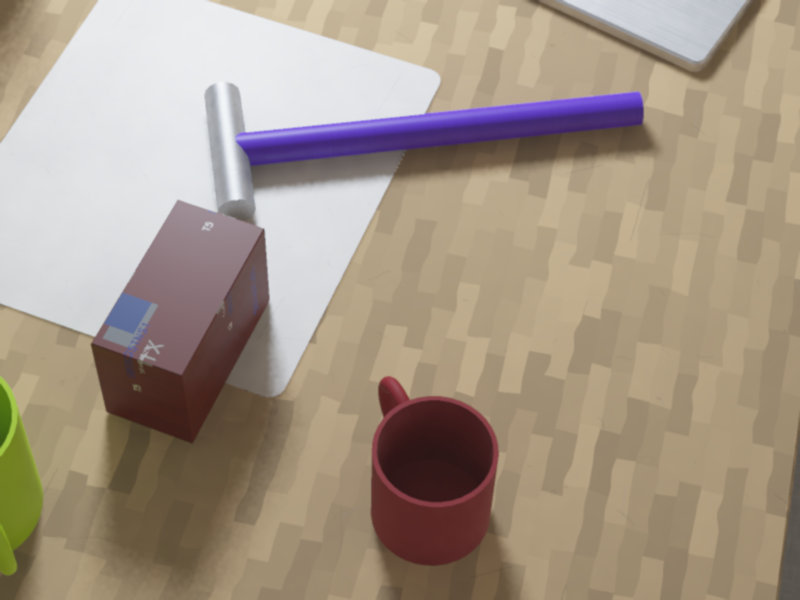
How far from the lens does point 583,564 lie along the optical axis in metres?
1.074

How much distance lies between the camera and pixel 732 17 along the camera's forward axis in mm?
1328

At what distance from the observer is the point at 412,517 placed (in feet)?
3.355

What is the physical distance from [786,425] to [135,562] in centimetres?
43.2

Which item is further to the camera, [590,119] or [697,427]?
[590,119]

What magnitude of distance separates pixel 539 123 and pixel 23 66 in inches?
15.44

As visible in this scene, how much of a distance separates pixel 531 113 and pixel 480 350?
19.5 cm

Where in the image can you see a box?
[182, 320]

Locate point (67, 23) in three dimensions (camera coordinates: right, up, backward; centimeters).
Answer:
(-25.6, 21.3, -132.5)

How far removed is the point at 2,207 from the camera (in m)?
1.221

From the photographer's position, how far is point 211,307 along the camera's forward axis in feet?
3.530

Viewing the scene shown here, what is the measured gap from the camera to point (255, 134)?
1232 mm

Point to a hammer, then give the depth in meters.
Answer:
(386, 134), 1.237 meters

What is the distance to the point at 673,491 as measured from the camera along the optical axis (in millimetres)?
1104

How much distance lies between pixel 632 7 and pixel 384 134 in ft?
0.784

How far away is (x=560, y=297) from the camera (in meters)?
1.189

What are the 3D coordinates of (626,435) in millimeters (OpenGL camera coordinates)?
(149, -89, -1127)

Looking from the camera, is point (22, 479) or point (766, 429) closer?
point (22, 479)

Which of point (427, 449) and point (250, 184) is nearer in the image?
point (427, 449)
